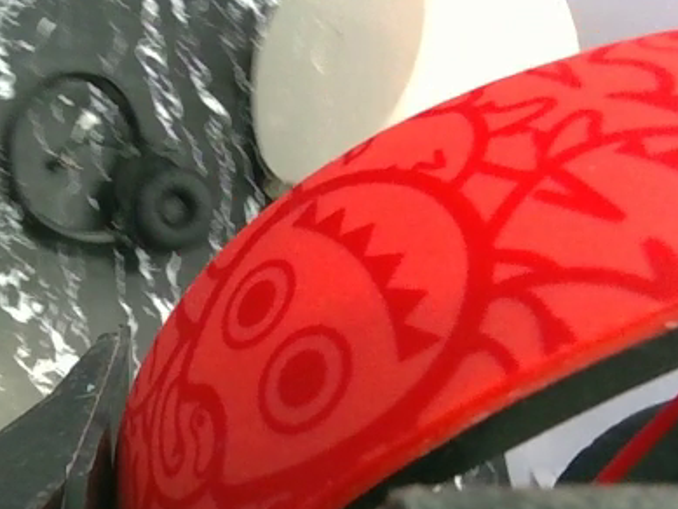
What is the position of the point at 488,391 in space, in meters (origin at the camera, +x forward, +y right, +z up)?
(0.062, 0.011, -0.011)

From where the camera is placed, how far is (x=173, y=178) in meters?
0.585

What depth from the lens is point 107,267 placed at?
605 mm

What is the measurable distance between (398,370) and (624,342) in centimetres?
1.7

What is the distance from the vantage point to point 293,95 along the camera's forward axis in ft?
2.292

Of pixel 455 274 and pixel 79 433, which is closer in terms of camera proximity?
pixel 455 274

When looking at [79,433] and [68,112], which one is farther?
[68,112]

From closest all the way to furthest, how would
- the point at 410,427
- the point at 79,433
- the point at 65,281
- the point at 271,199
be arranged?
the point at 410,427, the point at 79,433, the point at 65,281, the point at 271,199

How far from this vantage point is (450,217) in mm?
74

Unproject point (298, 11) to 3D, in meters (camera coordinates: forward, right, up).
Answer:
(0.707, -0.039, 0.225)

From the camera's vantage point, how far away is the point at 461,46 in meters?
0.593

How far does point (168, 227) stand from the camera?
586mm

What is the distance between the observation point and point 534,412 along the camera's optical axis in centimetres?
6.3

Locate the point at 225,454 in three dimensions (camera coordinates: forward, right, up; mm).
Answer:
(72, -11, -19)

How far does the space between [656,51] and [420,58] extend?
50.9cm

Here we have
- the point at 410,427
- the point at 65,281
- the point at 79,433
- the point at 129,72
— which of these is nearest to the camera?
the point at 410,427

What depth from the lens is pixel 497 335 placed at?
0.064 meters

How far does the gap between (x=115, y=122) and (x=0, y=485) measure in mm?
619

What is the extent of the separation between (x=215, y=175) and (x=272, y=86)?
103mm

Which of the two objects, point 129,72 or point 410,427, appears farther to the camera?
point 129,72

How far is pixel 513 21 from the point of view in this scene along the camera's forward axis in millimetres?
630

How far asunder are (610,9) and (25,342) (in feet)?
2.209

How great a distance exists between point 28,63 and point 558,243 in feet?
2.083
